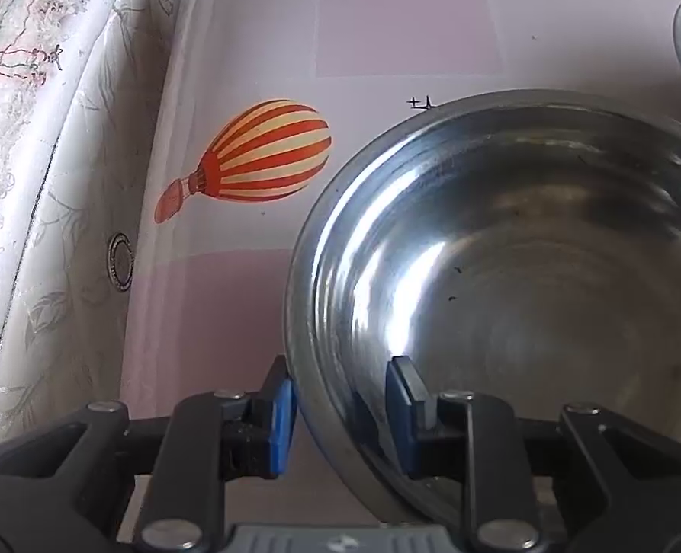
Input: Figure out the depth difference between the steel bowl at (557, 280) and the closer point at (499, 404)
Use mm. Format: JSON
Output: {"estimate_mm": 83}
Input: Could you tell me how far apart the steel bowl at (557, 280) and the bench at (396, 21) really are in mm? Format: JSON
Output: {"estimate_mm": 196}
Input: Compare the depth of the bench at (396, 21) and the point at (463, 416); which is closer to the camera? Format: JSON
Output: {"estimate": "point at (463, 416)"}
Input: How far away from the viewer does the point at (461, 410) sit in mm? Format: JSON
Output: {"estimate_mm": 102}
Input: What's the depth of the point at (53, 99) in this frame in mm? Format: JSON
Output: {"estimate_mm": 292}
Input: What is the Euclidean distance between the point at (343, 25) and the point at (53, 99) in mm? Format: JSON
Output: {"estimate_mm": 177}
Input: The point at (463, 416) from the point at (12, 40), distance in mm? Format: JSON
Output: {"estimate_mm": 309}
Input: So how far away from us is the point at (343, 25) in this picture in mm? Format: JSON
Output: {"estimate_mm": 307}
